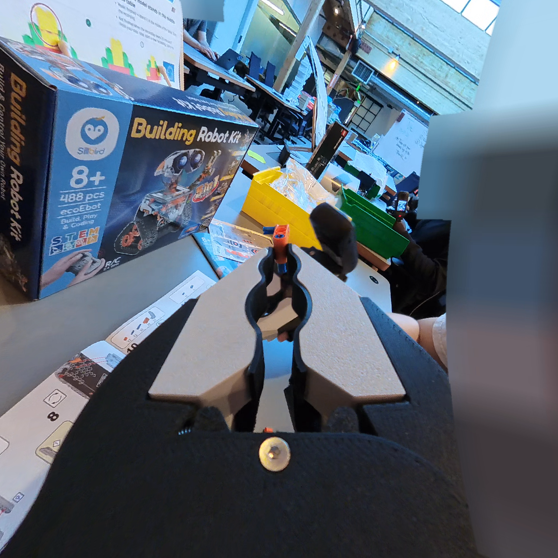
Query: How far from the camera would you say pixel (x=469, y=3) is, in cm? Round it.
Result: Approximately 471 cm.
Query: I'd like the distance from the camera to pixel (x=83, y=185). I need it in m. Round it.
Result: Approximately 0.23 m.
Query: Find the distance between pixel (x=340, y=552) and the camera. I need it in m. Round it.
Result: Approximately 0.04 m.
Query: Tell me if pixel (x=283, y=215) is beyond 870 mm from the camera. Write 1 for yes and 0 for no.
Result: 0
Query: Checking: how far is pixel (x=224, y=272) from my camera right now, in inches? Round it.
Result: Approximately 18 in.
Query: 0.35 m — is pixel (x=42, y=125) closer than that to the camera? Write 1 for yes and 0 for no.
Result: 1
